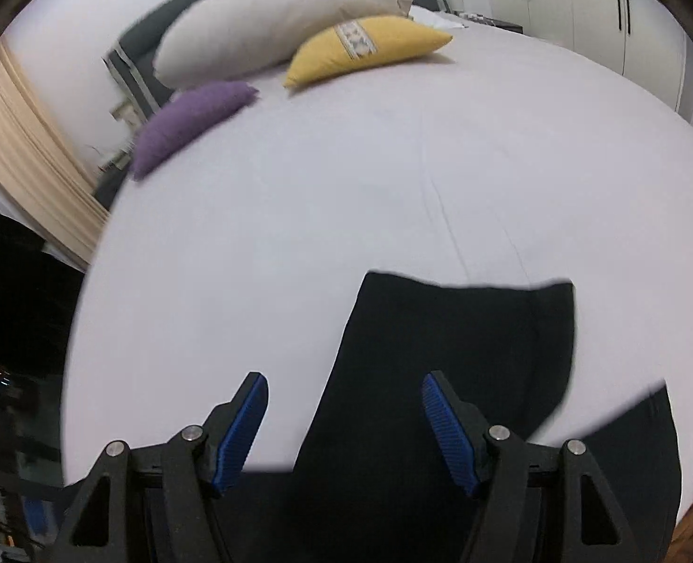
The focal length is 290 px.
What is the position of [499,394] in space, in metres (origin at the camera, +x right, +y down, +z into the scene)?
(0.096, 0.069, 0.152)

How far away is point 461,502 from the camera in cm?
12.0

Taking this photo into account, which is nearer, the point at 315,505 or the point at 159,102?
the point at 315,505

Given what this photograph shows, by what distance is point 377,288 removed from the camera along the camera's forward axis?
0.737ft

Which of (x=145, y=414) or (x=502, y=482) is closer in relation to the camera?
(x=502, y=482)

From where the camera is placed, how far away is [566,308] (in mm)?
175

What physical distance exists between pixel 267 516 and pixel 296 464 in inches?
1.72

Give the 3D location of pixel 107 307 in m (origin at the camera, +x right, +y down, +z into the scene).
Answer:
(-0.378, 0.035, 0.342)

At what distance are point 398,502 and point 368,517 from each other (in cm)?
1.9

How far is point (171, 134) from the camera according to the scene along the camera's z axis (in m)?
0.58

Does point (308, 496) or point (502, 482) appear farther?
point (308, 496)

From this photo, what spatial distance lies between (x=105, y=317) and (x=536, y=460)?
0.51m

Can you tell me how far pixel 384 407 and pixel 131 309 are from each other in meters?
0.35

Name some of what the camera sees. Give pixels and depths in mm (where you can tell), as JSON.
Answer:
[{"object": "purple cushion", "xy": [187, 119], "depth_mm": 580}, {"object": "yellow cushion", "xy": [367, 44]}, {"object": "long white pillow", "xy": [268, 30]}]

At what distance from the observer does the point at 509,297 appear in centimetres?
19.4

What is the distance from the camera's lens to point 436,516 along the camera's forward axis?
11.8 centimetres

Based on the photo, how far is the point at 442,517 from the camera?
117mm

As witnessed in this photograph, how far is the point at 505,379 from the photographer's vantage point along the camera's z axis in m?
0.16
